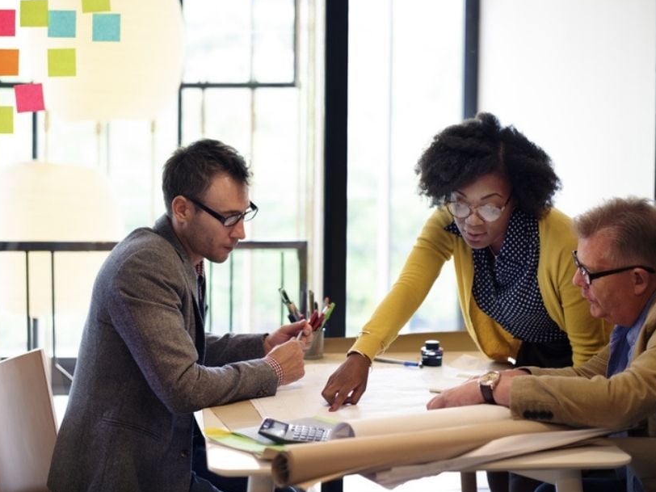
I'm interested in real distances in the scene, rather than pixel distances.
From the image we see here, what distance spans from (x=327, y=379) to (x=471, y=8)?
5.55 feet

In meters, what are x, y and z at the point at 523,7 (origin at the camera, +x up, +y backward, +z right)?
(0.82, -3.43, 0.67)

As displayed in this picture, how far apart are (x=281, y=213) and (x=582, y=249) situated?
1476 millimetres

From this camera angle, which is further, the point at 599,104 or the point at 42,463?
the point at 599,104

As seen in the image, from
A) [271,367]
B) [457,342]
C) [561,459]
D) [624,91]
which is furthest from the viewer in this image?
[624,91]

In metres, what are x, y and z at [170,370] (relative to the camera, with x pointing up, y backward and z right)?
(-0.24, -1.86, -0.30)

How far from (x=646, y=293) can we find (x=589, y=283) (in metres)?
0.11

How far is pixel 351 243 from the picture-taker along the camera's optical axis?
3294mm

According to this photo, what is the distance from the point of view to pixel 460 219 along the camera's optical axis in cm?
235

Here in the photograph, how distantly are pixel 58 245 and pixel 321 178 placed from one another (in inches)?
34.1

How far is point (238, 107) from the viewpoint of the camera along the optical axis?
3.17 meters

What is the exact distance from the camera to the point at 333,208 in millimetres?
3213

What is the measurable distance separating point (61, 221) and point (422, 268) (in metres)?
1.17

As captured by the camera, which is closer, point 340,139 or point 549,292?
point 549,292

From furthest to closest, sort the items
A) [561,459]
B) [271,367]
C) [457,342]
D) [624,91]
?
[624,91] > [457,342] > [271,367] > [561,459]

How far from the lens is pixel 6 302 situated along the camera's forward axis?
3.02m

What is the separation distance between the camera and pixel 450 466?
62.1 inches

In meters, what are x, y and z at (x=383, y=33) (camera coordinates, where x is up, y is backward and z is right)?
(0.72, -3.33, 0.19)

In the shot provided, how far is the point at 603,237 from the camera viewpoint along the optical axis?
1891mm

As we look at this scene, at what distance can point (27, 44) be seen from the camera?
114 inches

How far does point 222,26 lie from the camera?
310cm

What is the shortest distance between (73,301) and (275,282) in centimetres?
68

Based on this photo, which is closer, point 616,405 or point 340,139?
point 616,405
